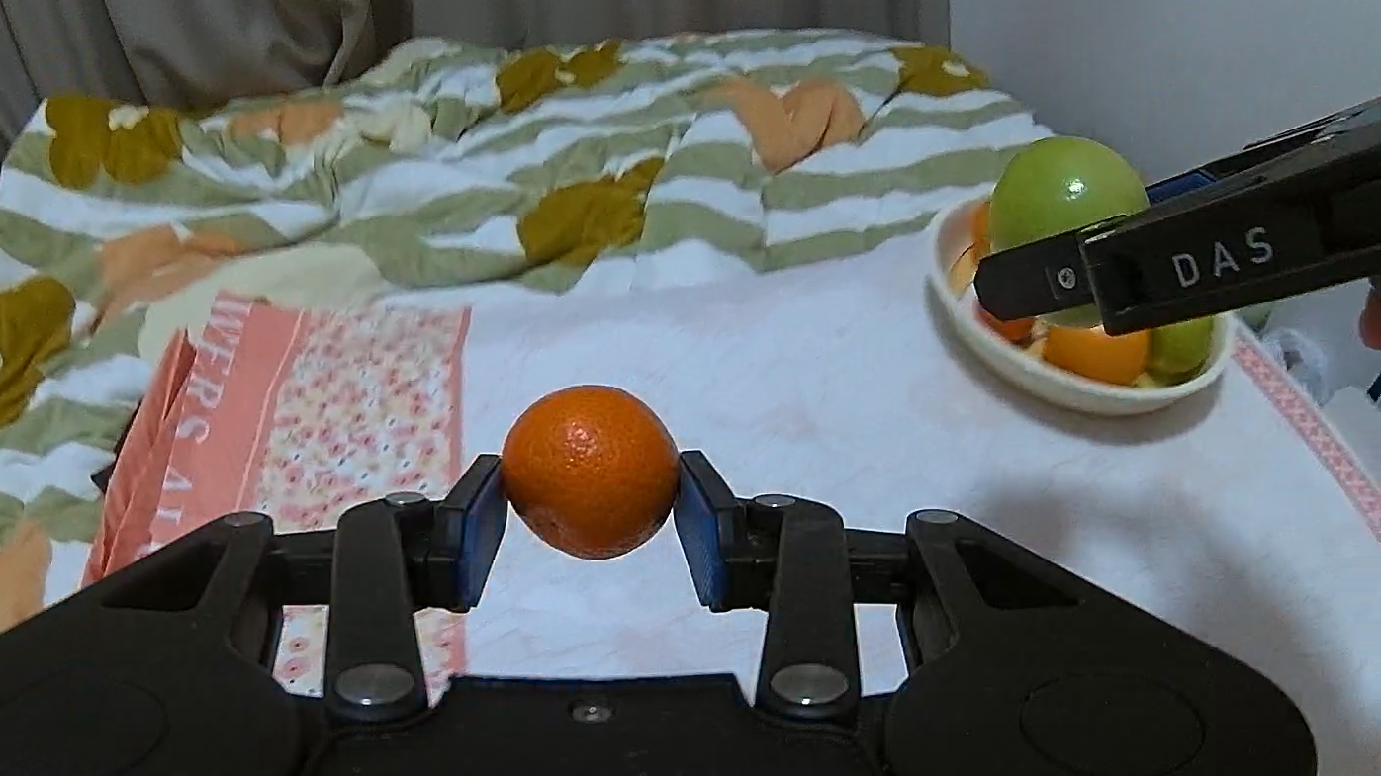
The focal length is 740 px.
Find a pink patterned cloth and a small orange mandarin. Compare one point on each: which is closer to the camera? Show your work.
Pink patterned cloth: at (295, 407), depth ~ 38.5 cm
Small orange mandarin: at (592, 472), depth ~ 13.3 cm
Compare the depths: 13.3 < 38.5
Closer: small orange mandarin
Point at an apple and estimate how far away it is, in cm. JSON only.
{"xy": [1066, 190], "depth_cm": 17.2}
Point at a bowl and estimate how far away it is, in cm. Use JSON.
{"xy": [1086, 392], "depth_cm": 29.0}
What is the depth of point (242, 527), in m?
0.095
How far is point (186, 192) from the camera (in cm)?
90.1
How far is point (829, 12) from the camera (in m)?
1.470
